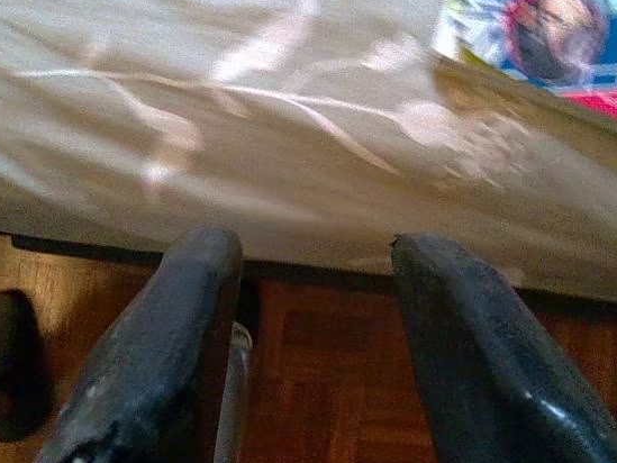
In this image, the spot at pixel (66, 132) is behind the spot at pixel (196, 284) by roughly 0.157 m.
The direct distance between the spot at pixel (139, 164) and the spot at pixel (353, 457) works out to 0.687 m.
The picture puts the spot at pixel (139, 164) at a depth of 0.235 m.
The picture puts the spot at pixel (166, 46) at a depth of 0.215 m.
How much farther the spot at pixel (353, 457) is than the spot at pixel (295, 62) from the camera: 0.542 m.
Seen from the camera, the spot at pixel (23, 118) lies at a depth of 0.222 m.
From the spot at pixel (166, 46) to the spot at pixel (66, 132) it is 0.069 m.
